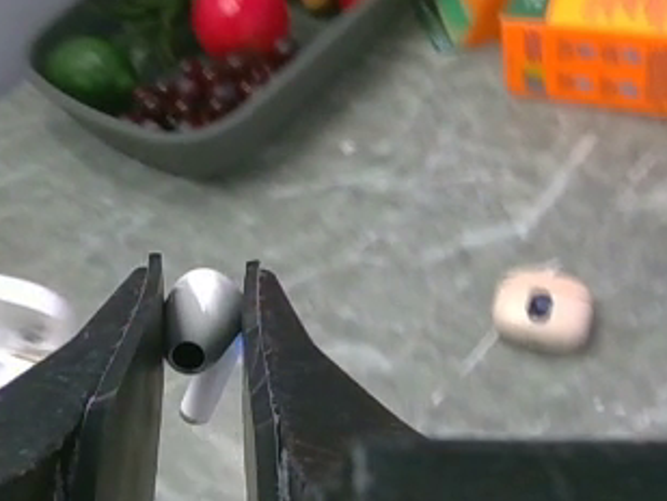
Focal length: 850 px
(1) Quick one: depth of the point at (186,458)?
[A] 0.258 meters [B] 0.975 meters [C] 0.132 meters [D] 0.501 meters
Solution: D
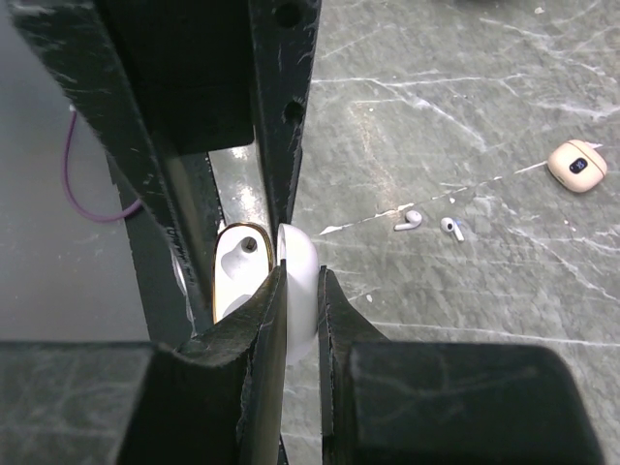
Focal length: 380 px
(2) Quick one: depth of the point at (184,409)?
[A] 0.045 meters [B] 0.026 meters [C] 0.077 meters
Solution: A
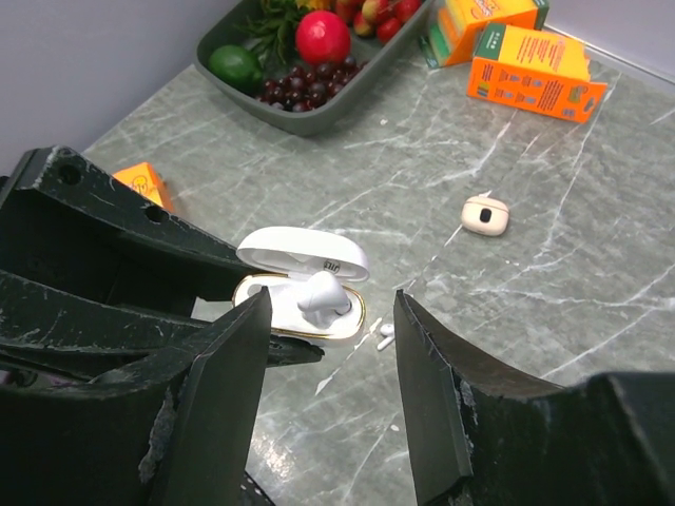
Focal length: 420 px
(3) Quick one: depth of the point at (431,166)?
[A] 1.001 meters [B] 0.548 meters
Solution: B
